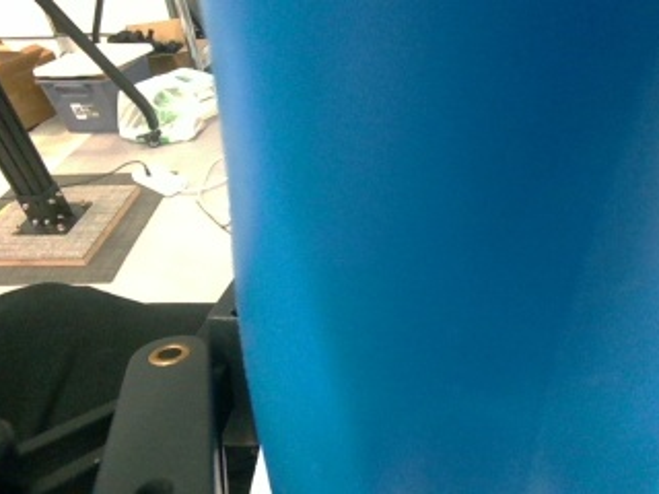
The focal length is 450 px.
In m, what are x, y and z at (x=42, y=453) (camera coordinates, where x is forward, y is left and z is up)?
(0.075, 0.046, -0.033)

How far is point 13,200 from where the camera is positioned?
7.271 ft

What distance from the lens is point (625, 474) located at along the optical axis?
0.190ft

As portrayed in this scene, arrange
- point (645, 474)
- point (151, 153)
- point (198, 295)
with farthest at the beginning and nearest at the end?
point (151, 153)
point (198, 295)
point (645, 474)

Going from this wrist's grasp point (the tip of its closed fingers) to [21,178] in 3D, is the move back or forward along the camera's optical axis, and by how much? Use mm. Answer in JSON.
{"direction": "forward", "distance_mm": 1749}

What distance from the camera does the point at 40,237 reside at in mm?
1921

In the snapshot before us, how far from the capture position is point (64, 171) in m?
2.49

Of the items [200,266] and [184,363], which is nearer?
[184,363]

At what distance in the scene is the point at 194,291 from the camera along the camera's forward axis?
1.59 meters

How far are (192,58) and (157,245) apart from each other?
7.556ft

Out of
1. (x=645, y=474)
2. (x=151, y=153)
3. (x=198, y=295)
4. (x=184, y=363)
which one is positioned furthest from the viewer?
(x=151, y=153)

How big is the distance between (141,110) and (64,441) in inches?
116.94

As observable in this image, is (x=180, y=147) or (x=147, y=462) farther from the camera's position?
(x=180, y=147)

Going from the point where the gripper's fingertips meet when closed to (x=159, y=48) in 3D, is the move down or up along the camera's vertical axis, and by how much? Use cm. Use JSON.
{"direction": "up", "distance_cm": 154.3}

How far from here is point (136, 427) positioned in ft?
0.23

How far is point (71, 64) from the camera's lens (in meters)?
2.96

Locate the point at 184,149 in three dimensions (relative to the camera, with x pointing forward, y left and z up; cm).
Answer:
(261.5, 81.6, 55.6)

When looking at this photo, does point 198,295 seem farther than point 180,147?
No

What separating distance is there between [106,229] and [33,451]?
6.694ft

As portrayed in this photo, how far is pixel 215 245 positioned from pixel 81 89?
1.73 meters

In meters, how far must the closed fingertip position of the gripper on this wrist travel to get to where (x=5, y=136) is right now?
2.10

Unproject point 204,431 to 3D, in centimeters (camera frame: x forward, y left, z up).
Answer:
(6.9, 1.9, -2.8)

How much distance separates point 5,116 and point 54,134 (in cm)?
134.8

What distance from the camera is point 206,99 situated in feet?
9.85

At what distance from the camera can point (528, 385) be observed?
5.3 cm

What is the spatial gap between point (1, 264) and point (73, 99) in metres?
1.46

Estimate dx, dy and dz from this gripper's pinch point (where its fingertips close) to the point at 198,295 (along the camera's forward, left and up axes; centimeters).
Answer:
(146.0, 46.0, -15.8)
